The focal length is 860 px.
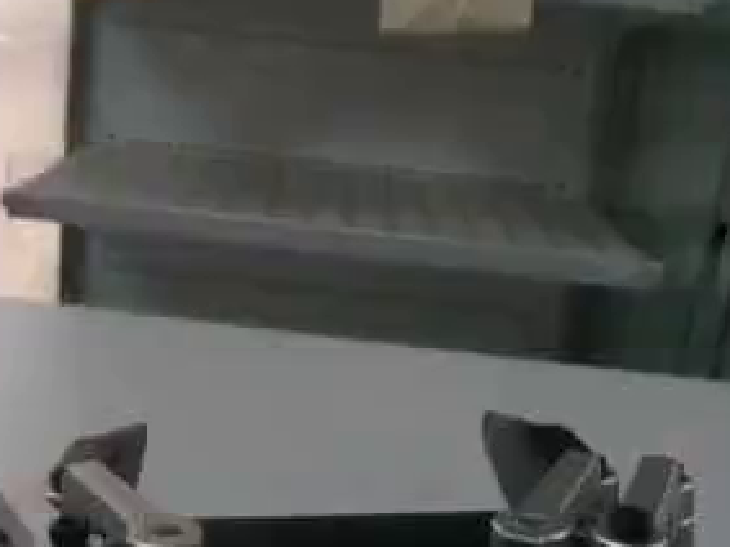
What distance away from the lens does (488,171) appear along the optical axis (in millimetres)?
1526

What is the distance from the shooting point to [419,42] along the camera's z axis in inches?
57.16

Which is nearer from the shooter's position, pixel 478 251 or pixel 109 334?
pixel 109 334

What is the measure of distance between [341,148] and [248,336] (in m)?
0.937

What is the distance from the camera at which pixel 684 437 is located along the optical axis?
1.807 ft

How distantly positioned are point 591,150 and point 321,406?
43.59 inches

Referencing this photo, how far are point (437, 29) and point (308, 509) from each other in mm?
800

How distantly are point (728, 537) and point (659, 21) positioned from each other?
112.2 centimetres

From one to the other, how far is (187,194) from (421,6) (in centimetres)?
42.1

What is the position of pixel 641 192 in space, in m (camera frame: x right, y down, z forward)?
(0.462, -0.137, 1.476)

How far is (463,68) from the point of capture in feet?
4.808

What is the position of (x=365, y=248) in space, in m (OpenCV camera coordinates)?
(-0.002, -0.033, 1.154)

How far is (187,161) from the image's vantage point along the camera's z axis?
1.406 metres

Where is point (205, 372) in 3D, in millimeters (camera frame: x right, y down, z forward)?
(-104, 64, 548)

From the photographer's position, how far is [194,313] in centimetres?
155.4

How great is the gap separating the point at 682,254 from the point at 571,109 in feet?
1.300

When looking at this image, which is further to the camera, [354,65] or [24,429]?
[354,65]

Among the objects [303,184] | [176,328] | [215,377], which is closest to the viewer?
[215,377]

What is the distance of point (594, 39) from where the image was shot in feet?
4.771

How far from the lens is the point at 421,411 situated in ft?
1.759

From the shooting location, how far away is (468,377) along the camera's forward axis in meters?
0.593

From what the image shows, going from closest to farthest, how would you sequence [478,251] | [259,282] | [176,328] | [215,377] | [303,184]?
[215,377] → [176,328] → [478,251] → [303,184] → [259,282]

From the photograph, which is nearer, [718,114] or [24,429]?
[24,429]
